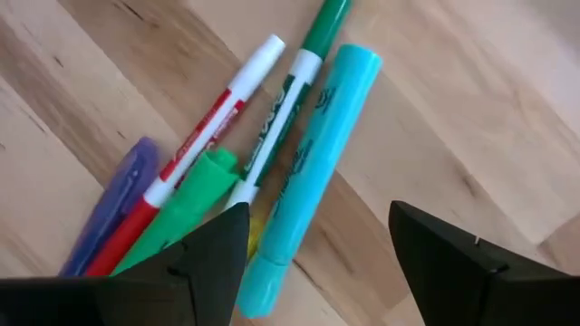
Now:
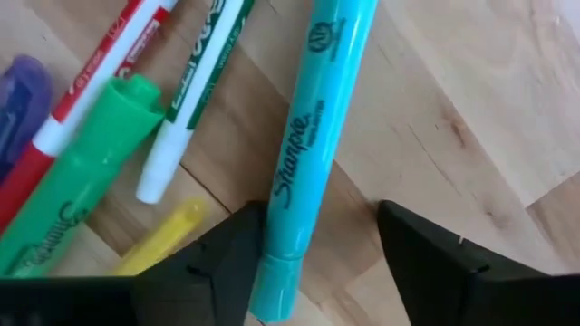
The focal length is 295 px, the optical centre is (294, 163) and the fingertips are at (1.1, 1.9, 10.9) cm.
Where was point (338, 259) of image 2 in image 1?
[375, 293]
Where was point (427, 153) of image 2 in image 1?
[444, 201]
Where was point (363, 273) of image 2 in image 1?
[397, 304]
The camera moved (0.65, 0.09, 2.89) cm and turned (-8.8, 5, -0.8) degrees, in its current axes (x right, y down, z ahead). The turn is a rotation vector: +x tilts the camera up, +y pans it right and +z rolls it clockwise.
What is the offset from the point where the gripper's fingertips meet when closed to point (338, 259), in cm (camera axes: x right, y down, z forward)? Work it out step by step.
Same point in image 1: (375, 293)
Lens distortion: small
With the camera's turn undone = (375, 293) rotated by (8.8, -5, 0.8) degrees = (343, 241)
Shift in y = 241 - 259 = -18 px
Pixels from centre = 241 - 163 = 78 px
Depth = (focal length * move down - pixels from centre * move ahead) / shift = (295 * 0.09 - 78 * 2.89) / (-18) = (26.55 - 225.42) / (-18) = -198.87 / (-18) = 11.0 cm
Right of the camera = (x - centre x) * depth / focal length = (338 - 294) * 11.0 / 295 = 1.6 cm
Down from the camera = (y - centre y) * depth / focal length = (259 - 163) * 11.0 / 295 = 3.6 cm
From the fingertips = (right, down, depth) - fingertips = (1.6, 3.6, 11.0) - (1.1, 1.9, 10.9) = (0.5, 1.7, 0.1) cm
Is that point where the fingertips would close? maybe
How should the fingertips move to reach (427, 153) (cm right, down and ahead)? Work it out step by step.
Same point in image 1: (444, 201)
Lens distortion: small
With the camera's turn undone = (444, 201) rotated by (8.8, -5, 0.8) degrees = (412, 157)
Shift in x = 412 - 427 = -15 px
Pixels from centre = 412 - 294 = 118 px
Depth = (focal length * move right - pixels from centre * move ahead) / shift = (295 * 0.65 - 118 * 2.89) / (-15) = (191.75 - 341.02) / (-15) = -149.27 / (-15) = 10.0 cm
Right of the camera = (x - centre x) * depth / focal length = (427 - 294) * 10.0 / 295 = 4.5 cm
Down from the camera = (y - centre y) * depth / focal length = (153 - 163) * 10.0 / 295 = -0.3 cm
From the fingertips = (right, down, depth) - fingertips = (4.5, -0.3, 10.0) - (1.1, 1.9, 10.9) = (3.4, -2.2, -0.9) cm
Is that point where the fingertips would close? no
